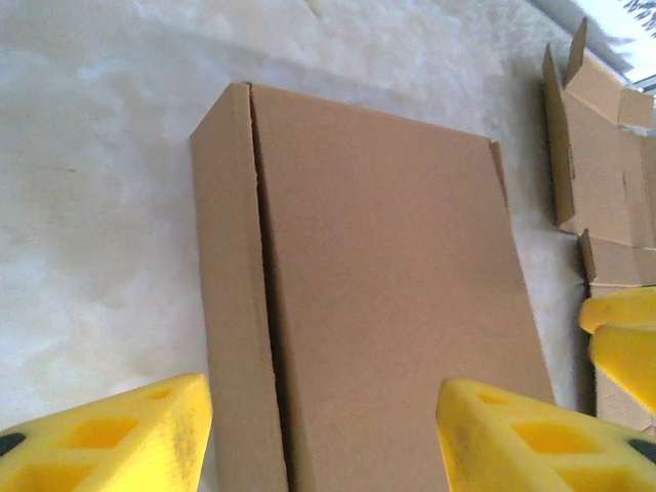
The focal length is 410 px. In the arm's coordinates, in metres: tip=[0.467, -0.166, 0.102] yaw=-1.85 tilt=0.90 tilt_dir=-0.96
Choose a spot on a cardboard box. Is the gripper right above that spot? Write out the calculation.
Cardboard box: at (385, 263)
Spot straight below the gripper: (246, 380)
Offset right in the image ≈ 0.050 m
Offset up in the image ≈ 0.040 m
Image right, in the arm's axes = (cos(yaw), sin(yaw)) = (cos(-1.85), sin(-1.85)) = (-0.276, -0.961)
Image up, in the arm's axes = (-sin(yaw), cos(yaw)) = (0.961, -0.276)
Move = offset right × image right + offset up × image up = 0.050 × (-0.276, -0.961) + 0.040 × (0.961, -0.276) = (0.025, -0.059) m
Goal = tip + move = (0.467, -0.166) + (0.025, -0.059) = (0.492, -0.225) m
Distance to move = √(0.025² + (-0.059)²) = 0.064 m
Lined up (within 0.02 m)? 0.064 ≥ 0.02, so no
